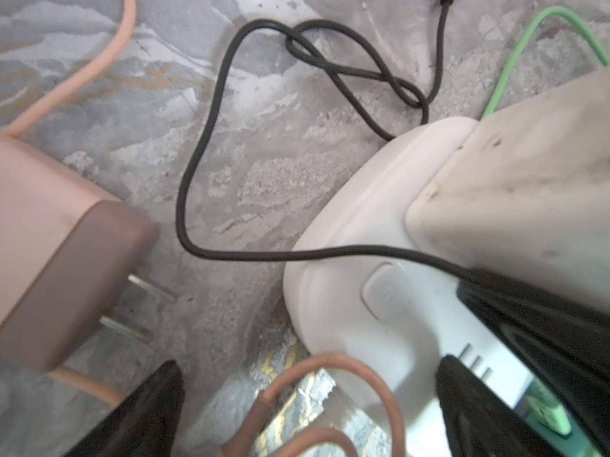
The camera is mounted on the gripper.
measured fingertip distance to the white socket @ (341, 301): 27 millimetres
